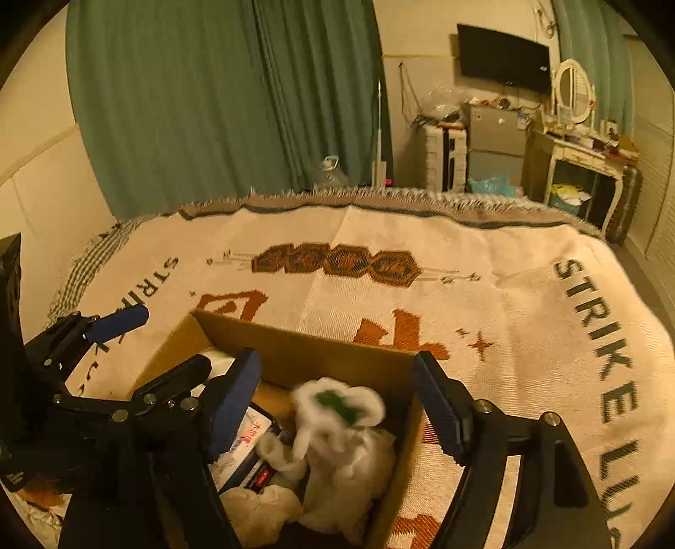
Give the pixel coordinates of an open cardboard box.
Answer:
(304, 342)
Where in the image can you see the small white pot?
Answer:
There isn't a small white pot in this view.
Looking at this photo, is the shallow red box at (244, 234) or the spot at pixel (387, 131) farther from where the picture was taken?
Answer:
I can't find the shallow red box in this picture.
